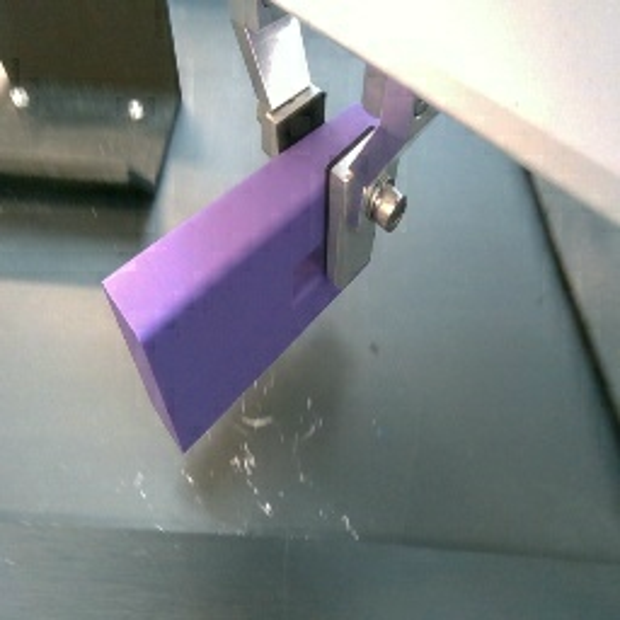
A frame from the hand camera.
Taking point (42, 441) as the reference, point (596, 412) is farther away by 2.7 cm.
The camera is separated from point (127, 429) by 17.0 cm.
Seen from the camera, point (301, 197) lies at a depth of 11.6 cm.
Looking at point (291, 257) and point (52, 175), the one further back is point (52, 175).
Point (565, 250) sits 22.6 cm from the camera.
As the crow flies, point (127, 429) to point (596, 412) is 23.0 cm.
